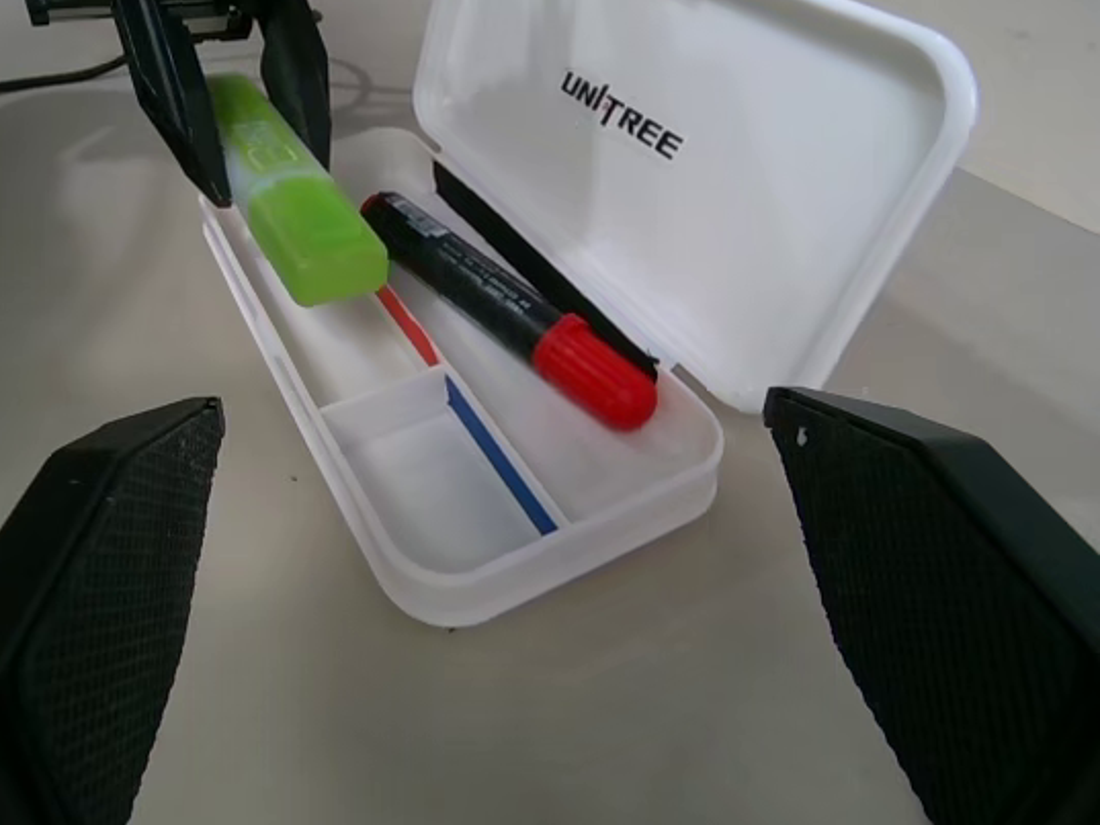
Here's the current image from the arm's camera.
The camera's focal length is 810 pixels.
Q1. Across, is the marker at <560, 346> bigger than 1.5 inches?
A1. no

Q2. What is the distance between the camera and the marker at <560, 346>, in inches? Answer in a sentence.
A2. I'd say 8.2 inches.

